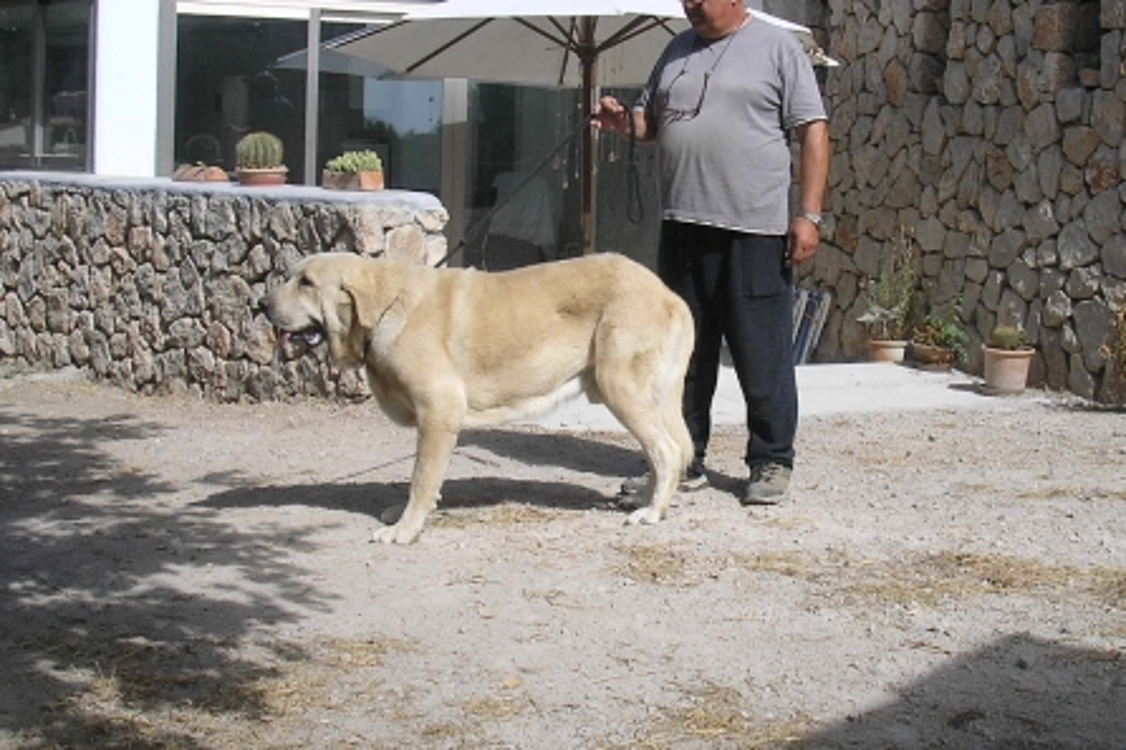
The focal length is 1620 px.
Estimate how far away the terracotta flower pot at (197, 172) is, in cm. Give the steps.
Edge pixels: (172, 174), (228, 174)
True size ≈ 39.3 cm
Size in the image = 228 - 172 = 56 px
Depth = focal length × true size / size in the image = 1620 × 39.3 / 56 = 1136.9 cm
